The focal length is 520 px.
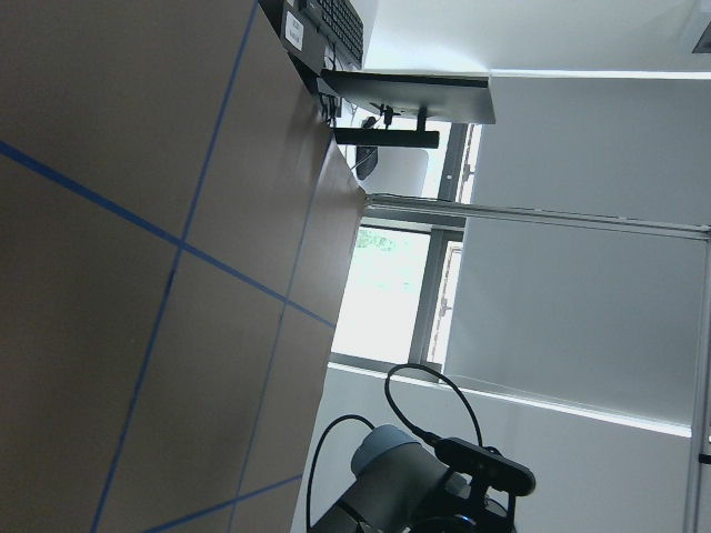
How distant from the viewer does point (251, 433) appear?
976mm

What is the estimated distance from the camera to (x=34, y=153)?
0.459 metres

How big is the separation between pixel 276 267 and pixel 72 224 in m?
0.483

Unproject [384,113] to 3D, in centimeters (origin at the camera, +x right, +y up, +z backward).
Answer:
(6.8, 35.6, -118.6)

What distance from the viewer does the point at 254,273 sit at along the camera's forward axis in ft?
2.946

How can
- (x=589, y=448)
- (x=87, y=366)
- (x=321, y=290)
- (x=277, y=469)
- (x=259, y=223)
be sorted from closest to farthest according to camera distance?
(x=87, y=366) < (x=259, y=223) < (x=277, y=469) < (x=321, y=290) < (x=589, y=448)

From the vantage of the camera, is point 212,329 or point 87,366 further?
point 212,329

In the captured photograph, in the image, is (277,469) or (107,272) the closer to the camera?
(107,272)

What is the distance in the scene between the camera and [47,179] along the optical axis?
18.68 inches

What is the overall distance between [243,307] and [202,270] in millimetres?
151

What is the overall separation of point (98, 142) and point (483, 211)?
3.483ft

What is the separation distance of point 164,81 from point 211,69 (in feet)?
0.328

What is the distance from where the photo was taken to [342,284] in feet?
4.489

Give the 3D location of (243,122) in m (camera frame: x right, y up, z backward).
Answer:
(-0.171, 0.224, -0.791)

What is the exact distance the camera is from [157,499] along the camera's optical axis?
712 mm

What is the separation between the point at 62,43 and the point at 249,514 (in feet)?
2.887

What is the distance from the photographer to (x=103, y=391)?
584 mm

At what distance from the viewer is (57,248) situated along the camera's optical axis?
49.6cm

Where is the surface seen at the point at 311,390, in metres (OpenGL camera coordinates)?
(-0.107, -0.296, -1.255)

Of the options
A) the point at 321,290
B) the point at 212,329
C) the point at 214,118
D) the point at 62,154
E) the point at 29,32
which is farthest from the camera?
the point at 321,290

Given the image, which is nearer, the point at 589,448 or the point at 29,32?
the point at 29,32

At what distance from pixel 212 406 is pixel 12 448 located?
360mm

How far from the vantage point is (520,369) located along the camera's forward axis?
2430mm
